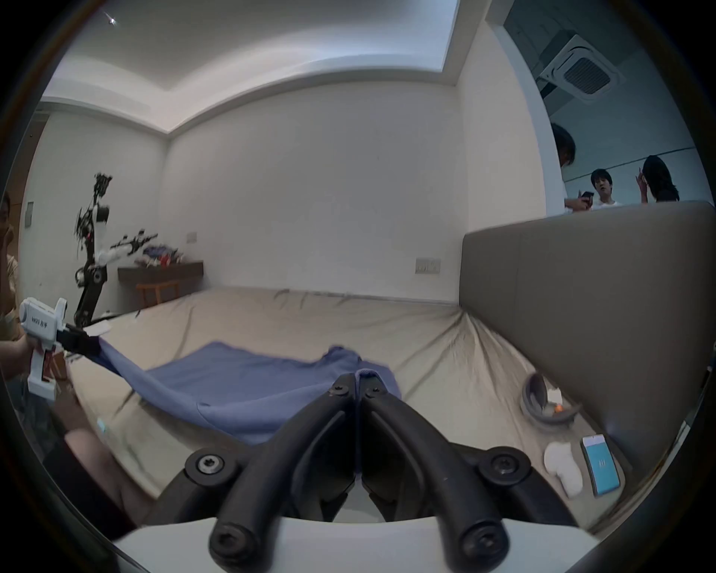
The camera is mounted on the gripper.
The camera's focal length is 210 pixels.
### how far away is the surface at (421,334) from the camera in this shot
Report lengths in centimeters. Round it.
102

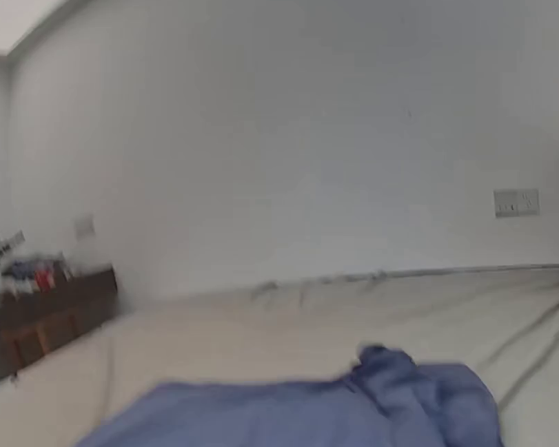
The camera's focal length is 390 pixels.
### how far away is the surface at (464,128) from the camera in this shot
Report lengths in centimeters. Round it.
137

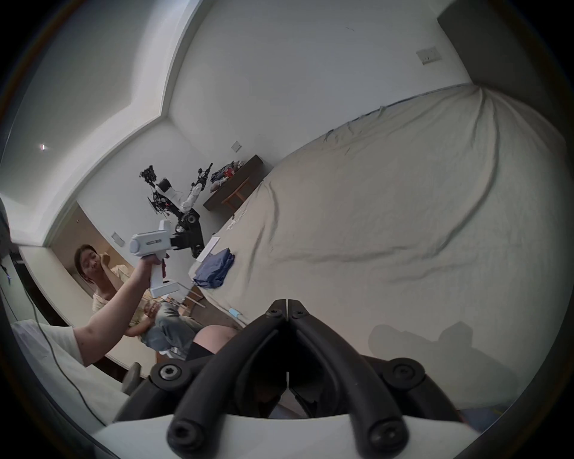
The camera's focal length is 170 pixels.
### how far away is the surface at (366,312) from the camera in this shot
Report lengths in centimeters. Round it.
20

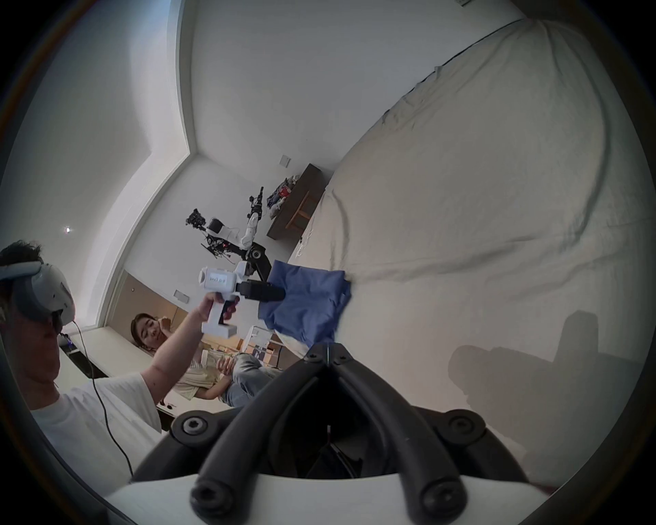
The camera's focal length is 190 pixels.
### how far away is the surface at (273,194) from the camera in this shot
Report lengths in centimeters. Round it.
203

